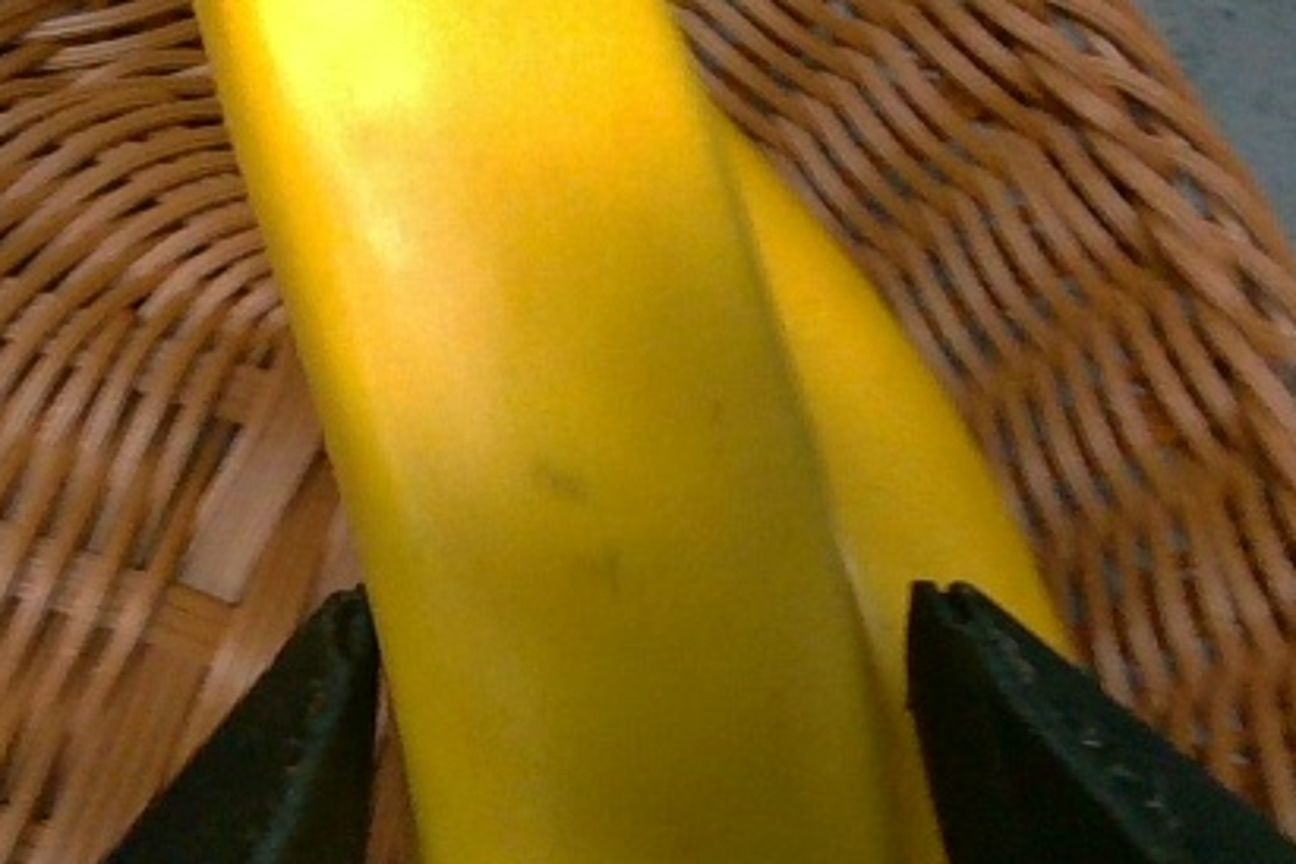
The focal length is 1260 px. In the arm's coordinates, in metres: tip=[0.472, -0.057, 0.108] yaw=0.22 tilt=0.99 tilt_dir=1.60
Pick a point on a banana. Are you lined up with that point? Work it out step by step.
Banana: pixel (528, 351)
Where the gripper would land if it went straight down: (598, 615)
Gap right in the image: about -0.013 m
Gap up in the image: about 0.012 m
Image right, in the arm's axes = (cos(yaw), sin(yaw)) = (cos(0.22), sin(0.22)) = (0.976, 0.218)
Image up, in the arm's axes = (-sin(yaw), cos(yaw)) = (-0.218, 0.976)
Move = gap right * image right + gap up * image up = -0.013 * (0.976, 0.218) + 0.012 * (-0.218, 0.976) = (-0.015, 0.009) m
Goal = tip + move = (0.472, -0.057) + (-0.015, 0.009) = (0.457, -0.048) m
Length of the move = sqrt((-0.015)^2 + 0.009^2) = 0.017 m
Lined up (within 0.02 m)? 0.017 < 0.02, so yes
